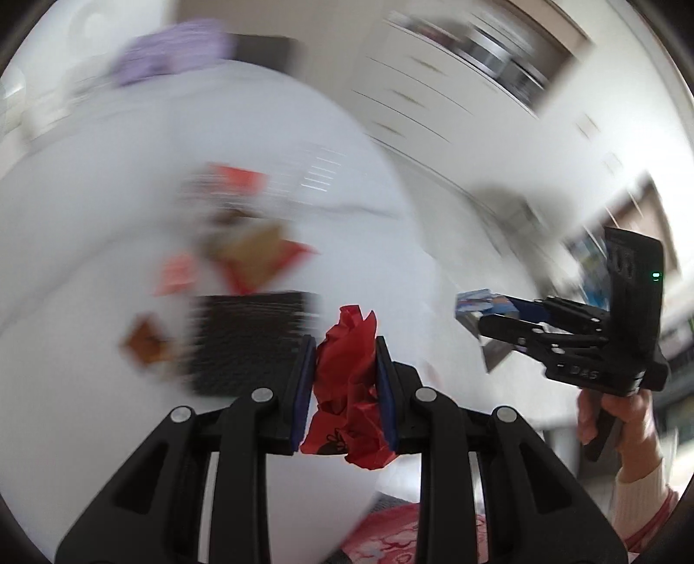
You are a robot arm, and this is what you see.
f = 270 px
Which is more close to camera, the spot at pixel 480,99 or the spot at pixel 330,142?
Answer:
spot at pixel 330,142
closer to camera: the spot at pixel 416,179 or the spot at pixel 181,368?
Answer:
spot at pixel 181,368
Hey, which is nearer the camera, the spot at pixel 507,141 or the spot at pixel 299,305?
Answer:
spot at pixel 299,305
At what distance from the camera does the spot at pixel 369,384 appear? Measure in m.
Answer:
0.098
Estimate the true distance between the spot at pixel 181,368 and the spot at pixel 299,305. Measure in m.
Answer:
0.132
